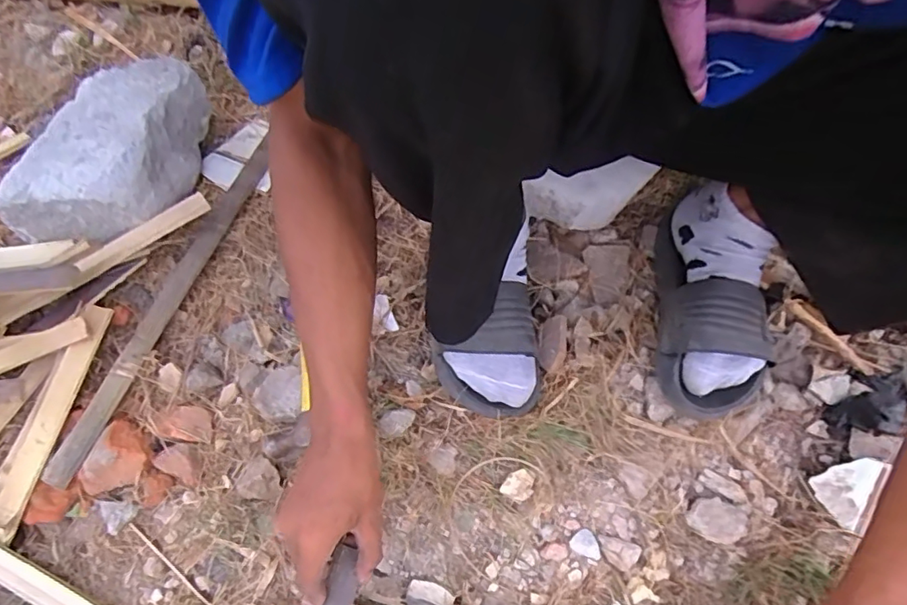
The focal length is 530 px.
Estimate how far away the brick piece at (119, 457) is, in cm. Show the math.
Edge pixels: (139, 426), (90, 497)
True span ~ 8.1 cm
Apparent span = sqrt((139 - 90)**2 + (497 - 426)**2) = 86 px
Distance from the camera = focal length * true span / apparent span = 530 * 8.1 / 86 = 49.9 cm
